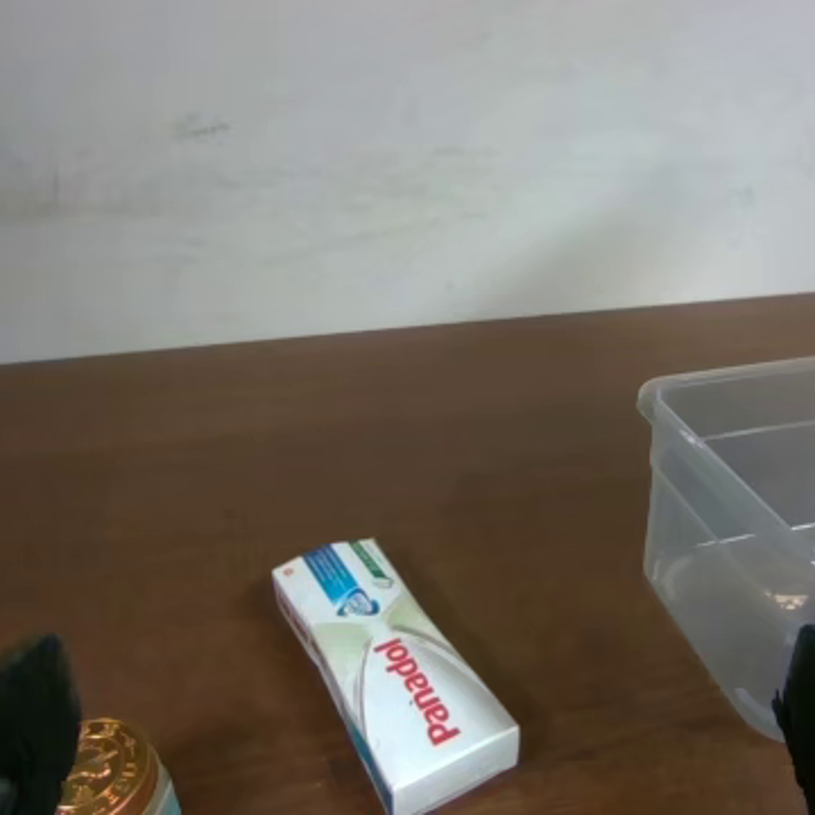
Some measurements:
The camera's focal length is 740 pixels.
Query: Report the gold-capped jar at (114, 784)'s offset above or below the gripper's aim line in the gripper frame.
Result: In the end effector's frame, the vertical correction needed to align with the gold-capped jar at (114, 784) is 0.117 meters down.
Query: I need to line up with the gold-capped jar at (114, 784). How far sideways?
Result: Roughly 0.092 meters to the left for the gold-capped jar at (114, 784).
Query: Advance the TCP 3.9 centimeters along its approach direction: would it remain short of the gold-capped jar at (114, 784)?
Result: yes
